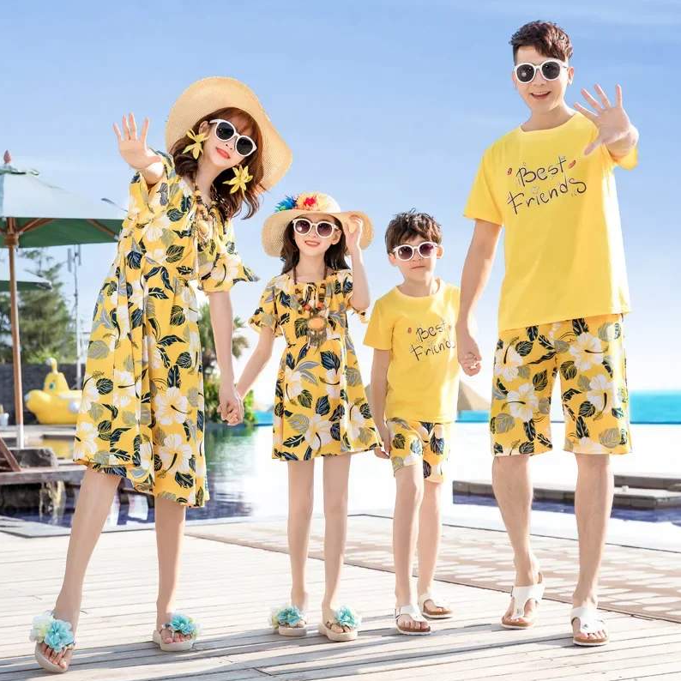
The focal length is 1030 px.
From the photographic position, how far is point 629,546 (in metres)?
5.69

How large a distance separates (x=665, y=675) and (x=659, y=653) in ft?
0.89

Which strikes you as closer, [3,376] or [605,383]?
[605,383]

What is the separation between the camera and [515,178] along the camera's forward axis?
11.5 feet

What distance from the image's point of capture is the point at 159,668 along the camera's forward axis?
3.00 metres

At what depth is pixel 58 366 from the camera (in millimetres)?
36780

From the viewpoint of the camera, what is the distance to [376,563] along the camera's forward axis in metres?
5.18

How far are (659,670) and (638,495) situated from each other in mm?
7044

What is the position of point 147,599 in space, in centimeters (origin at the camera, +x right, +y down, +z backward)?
(-78, 105, -418)

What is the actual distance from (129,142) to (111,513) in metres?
7.23

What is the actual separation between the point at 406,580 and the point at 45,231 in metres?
8.53

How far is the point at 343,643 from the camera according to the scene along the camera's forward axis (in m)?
3.32

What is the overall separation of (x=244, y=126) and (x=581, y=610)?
1967mm

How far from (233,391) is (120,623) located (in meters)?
0.99

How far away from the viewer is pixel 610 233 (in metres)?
3.39

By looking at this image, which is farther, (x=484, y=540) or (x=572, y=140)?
(x=484, y=540)

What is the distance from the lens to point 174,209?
10.8 ft

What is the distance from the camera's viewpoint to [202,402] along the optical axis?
3351mm

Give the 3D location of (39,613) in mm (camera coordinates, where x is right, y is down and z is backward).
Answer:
(-1132, 1026, -3870)

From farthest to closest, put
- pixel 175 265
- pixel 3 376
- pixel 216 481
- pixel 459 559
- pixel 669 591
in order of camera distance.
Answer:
pixel 3 376 > pixel 216 481 > pixel 459 559 > pixel 669 591 > pixel 175 265

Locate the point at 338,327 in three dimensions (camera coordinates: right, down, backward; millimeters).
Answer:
(-8, -48, -3738)

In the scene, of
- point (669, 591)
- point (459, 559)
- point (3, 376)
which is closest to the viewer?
point (669, 591)

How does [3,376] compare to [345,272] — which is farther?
[3,376]
